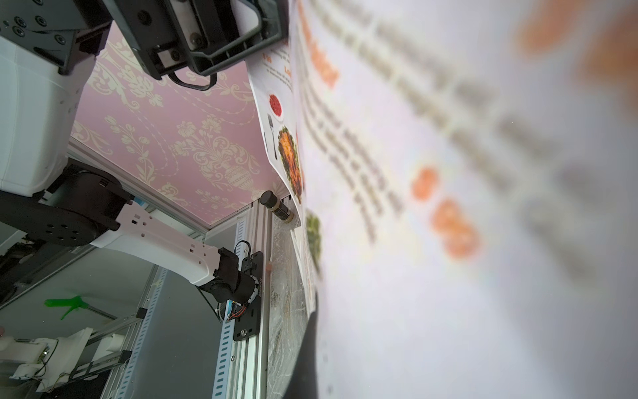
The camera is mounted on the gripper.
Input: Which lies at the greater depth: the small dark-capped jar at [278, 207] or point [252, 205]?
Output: Point [252, 205]
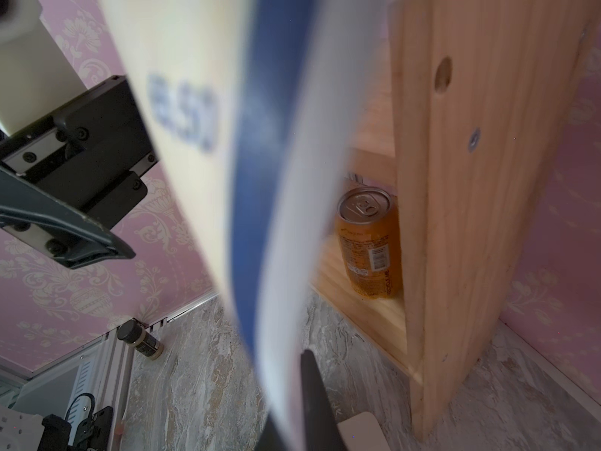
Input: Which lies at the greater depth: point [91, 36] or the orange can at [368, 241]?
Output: Point [91, 36]
